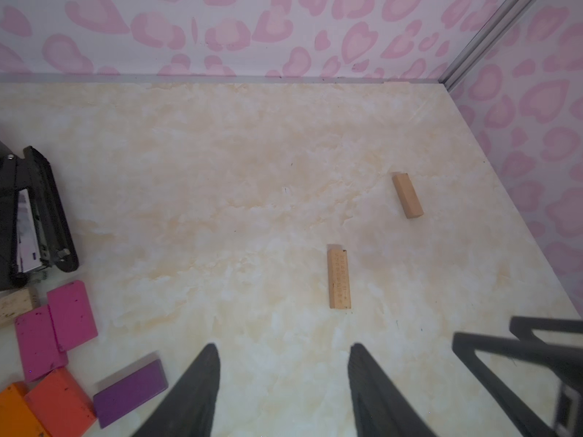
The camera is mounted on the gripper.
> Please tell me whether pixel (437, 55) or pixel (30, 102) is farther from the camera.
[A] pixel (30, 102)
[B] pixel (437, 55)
B
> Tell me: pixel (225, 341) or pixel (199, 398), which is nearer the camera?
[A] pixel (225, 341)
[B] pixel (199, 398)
B
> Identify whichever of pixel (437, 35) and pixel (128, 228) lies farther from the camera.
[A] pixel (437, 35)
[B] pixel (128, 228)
A
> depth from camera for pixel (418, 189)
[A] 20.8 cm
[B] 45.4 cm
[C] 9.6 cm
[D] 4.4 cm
B
